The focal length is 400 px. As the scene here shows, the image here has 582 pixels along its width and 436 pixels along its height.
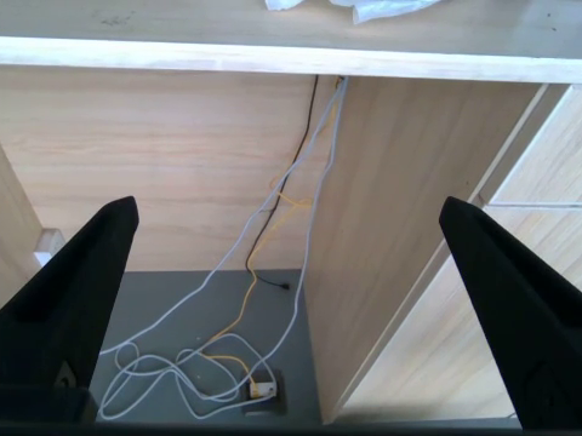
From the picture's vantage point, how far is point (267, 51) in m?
0.24

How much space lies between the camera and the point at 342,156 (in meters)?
0.83

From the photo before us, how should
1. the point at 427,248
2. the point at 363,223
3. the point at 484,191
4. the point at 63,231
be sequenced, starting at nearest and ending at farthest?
the point at 484,191
the point at 427,248
the point at 363,223
the point at 63,231

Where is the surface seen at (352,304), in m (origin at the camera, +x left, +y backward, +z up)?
(-0.114, -0.770, -0.163)

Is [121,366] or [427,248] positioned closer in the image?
[427,248]

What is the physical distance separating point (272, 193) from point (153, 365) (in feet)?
1.77

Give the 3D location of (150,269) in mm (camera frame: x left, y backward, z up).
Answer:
(417, -1194, -155)

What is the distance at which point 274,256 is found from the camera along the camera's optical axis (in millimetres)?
1185

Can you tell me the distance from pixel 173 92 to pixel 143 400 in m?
0.73

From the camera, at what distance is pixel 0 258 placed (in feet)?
2.72

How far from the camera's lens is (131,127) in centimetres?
84.4

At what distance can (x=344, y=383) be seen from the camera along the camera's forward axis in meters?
0.81

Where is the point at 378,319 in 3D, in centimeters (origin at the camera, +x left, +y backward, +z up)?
(-13.7, -64.5, -15.8)

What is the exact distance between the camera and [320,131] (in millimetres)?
870

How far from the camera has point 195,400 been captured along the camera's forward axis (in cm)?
99.1

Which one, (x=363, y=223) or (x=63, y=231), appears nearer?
(x=363, y=223)

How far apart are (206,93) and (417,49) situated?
61.4 centimetres

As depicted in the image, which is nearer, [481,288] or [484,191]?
[481,288]

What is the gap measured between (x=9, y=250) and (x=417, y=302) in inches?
33.56

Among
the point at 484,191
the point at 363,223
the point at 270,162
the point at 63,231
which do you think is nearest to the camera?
the point at 484,191

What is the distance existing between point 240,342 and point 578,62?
38.24 inches

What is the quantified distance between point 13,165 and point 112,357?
0.53 meters

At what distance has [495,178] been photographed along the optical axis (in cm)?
37.7
